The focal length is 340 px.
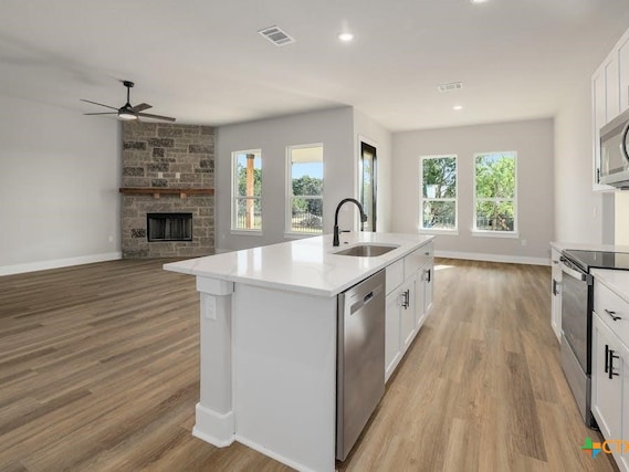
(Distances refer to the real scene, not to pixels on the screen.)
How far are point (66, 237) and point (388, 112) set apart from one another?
6.39 metres

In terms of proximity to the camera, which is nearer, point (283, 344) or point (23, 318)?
point (283, 344)

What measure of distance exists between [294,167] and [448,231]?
364 cm

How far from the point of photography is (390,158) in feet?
25.9

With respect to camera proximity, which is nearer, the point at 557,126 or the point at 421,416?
the point at 421,416

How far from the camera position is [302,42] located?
11.8 feet

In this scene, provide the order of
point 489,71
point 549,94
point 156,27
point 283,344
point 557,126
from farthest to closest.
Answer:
point 557,126 > point 549,94 > point 489,71 > point 156,27 > point 283,344

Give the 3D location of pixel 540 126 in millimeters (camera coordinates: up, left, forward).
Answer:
(2129, -4395, 6490)

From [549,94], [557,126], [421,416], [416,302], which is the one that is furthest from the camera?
[557,126]

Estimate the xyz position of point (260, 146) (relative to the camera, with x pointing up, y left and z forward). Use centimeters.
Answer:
(185, 111, 713)

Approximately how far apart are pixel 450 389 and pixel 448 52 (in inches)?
136

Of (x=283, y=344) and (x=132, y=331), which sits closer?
(x=283, y=344)

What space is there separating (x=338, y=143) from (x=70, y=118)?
4980mm

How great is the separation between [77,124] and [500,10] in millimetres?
7084

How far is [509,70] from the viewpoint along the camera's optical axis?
13.7 feet

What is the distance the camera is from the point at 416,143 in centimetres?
769

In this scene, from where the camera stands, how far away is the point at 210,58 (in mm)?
4054

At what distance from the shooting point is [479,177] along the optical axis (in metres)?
7.11

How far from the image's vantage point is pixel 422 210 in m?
7.77

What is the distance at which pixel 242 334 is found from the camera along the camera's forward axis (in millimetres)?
1677

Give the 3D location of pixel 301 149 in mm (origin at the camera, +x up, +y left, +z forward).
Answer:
(1683, 247, 6694)

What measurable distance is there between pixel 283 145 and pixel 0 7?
4.27m

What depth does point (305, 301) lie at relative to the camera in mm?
1472
